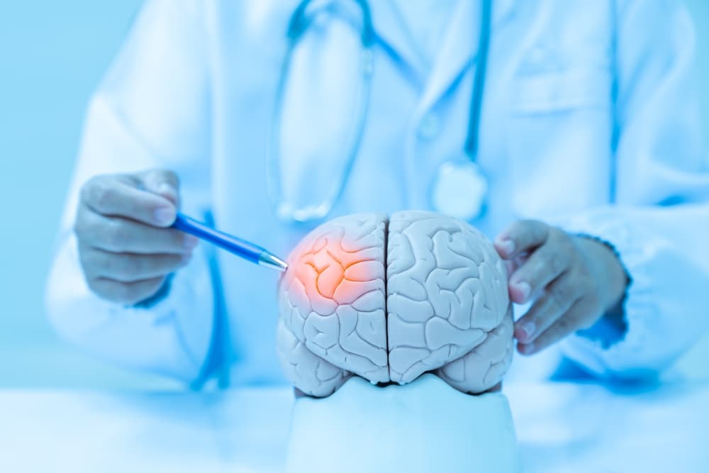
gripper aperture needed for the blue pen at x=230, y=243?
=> 1.0 centimeters
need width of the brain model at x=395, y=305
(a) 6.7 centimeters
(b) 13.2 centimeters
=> b
